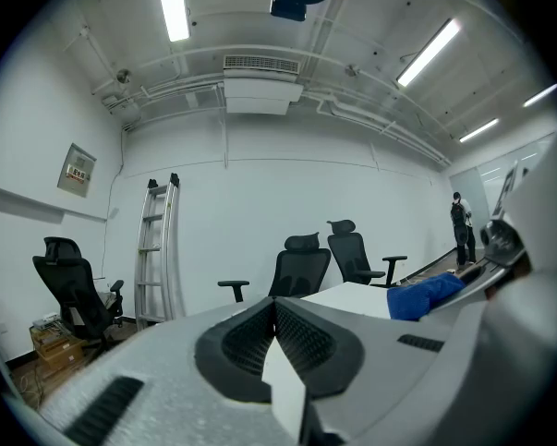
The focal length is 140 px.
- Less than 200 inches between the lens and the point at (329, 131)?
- Yes
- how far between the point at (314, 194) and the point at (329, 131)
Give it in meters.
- 1.390 meters
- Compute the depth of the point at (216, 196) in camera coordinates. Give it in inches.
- 66.3 inches
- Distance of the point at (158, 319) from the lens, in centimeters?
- 109.9 centimeters
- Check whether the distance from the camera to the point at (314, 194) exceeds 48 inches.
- Yes
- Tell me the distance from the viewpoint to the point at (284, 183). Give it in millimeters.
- 1883 millimeters
